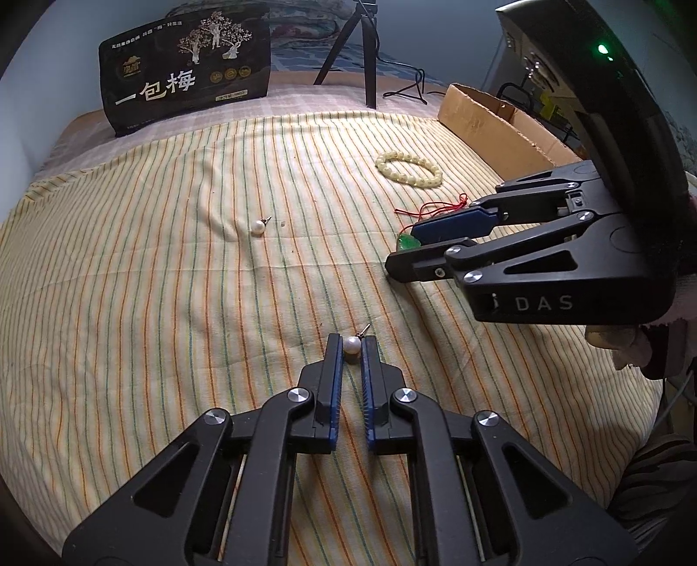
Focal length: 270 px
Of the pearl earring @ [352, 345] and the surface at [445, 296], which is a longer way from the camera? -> Probably the surface at [445, 296].
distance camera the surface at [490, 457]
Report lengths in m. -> About 0.049m.
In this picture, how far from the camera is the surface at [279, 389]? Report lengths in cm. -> The camera is 10.9cm from the surface at [279, 389].
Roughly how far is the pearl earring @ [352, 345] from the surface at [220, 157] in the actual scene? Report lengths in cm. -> 19.0cm
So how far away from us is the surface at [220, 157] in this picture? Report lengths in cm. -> Its depth is about 19.7cm.
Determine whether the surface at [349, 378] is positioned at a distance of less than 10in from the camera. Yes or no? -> Yes
